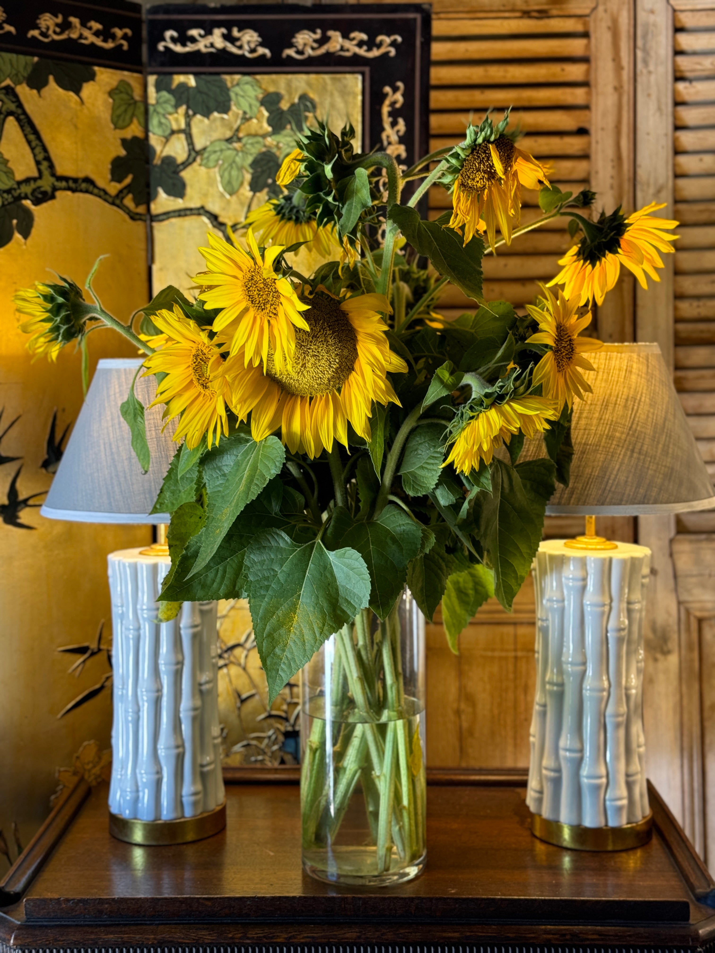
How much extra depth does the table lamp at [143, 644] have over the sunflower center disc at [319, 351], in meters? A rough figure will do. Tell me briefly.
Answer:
0.4 meters more distance.
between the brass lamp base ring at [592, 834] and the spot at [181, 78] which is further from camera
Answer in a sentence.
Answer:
I'd go with the spot at [181, 78].
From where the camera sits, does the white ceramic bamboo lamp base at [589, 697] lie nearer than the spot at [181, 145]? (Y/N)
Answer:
Y
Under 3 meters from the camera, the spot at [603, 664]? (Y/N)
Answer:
Y
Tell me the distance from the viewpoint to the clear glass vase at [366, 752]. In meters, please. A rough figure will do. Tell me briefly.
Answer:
Depth: 1.4 meters.
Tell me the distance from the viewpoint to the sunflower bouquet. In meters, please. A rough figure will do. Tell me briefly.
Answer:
Roughly 1.3 meters.
